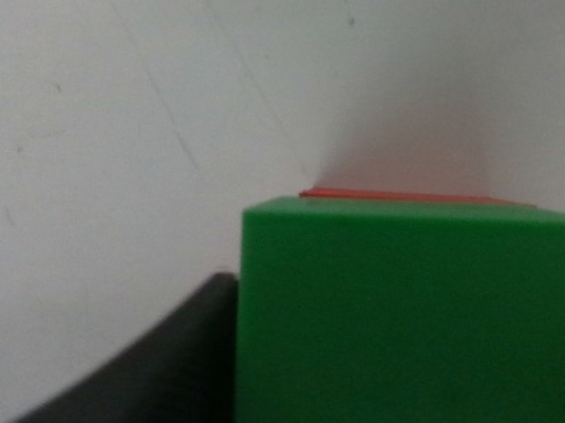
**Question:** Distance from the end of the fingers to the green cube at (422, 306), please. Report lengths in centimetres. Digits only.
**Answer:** 3.4

